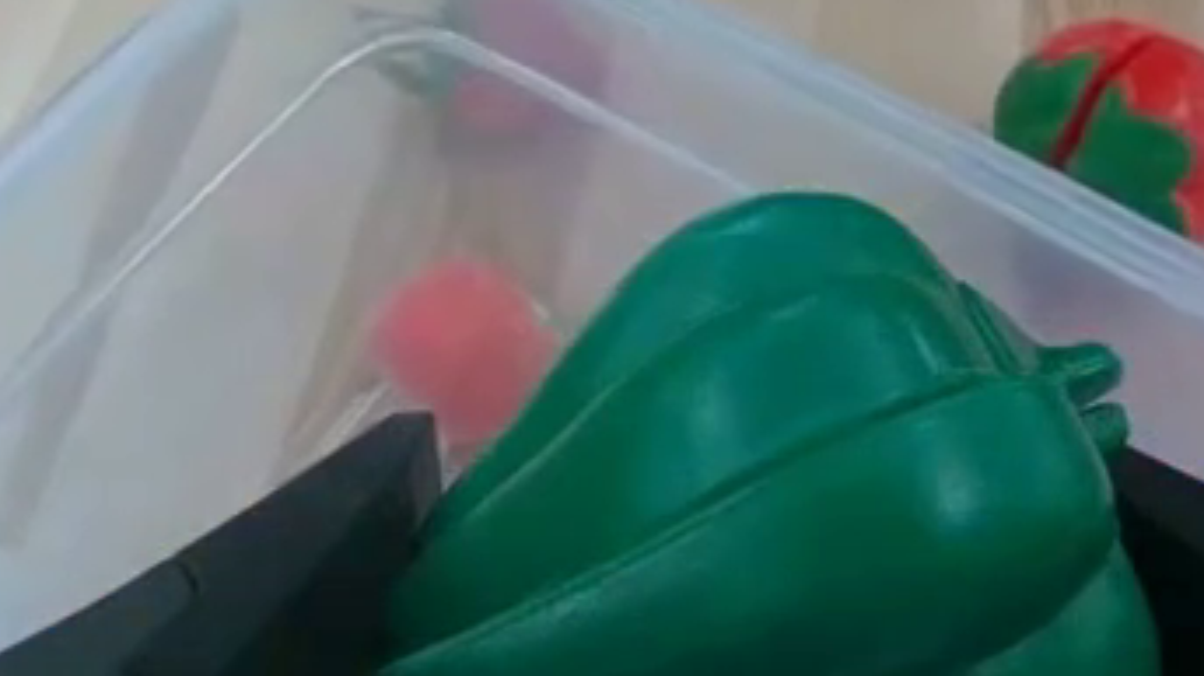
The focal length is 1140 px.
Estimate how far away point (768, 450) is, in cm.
7.4
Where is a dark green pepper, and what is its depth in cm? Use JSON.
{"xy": [785, 537], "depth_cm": 6.9}
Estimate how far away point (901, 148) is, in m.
0.138
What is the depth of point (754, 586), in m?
0.069
